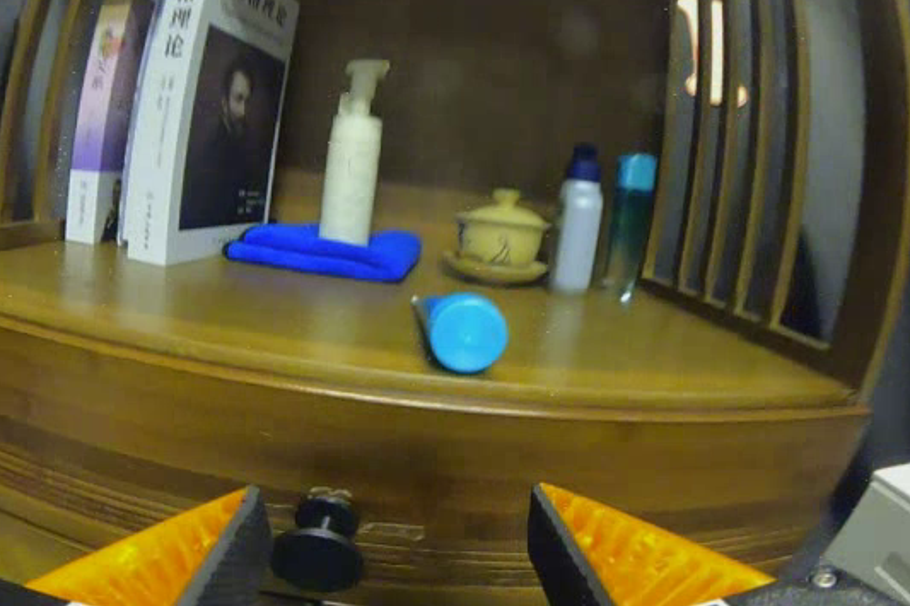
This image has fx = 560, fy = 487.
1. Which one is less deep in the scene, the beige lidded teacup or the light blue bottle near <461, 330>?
The light blue bottle
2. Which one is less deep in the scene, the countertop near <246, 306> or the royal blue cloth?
The countertop
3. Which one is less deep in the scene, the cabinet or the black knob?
The black knob
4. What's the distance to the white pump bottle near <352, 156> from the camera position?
Roughly 45.8 centimetres
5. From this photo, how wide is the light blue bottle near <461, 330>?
Roughly 3.6 centimetres
